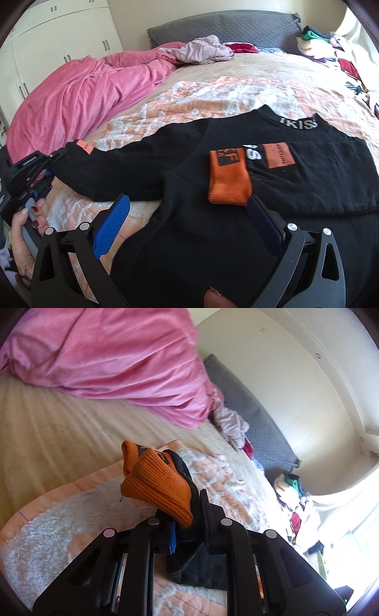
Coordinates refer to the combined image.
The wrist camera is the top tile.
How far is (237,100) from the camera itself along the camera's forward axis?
33.0cm

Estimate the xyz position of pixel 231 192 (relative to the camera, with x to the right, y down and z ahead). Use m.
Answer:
(0.049, 0.042, 0.154)

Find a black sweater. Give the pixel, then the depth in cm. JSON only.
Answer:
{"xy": [189, 154], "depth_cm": 22.8}

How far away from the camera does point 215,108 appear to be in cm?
33.5

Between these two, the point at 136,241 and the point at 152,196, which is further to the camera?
the point at 152,196

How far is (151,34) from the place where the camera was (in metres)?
1.581

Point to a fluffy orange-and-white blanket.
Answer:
(189,99)

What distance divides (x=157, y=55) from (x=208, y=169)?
37.55 inches

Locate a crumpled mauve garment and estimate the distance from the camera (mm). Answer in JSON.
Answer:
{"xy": [201, 49], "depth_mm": 837}

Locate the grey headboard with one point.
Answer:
(224,28)

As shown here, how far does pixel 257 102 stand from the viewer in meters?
0.319

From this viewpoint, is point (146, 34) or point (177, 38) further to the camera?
point (146, 34)

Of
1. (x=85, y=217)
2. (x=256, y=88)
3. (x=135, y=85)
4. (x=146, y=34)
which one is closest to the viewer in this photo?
(x=85, y=217)

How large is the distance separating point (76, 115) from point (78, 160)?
0.262 m

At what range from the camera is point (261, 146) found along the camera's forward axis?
0.202 m

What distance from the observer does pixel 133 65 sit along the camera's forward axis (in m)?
0.776

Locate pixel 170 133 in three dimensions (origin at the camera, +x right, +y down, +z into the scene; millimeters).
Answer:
(-33, -40, 263)

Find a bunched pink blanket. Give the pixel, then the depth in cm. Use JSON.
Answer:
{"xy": [71, 94], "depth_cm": 34.4}

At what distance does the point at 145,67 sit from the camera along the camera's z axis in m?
0.631

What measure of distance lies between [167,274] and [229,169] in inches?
5.79

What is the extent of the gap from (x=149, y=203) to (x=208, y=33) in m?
2.060

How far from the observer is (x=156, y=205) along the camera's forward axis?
0.192 metres
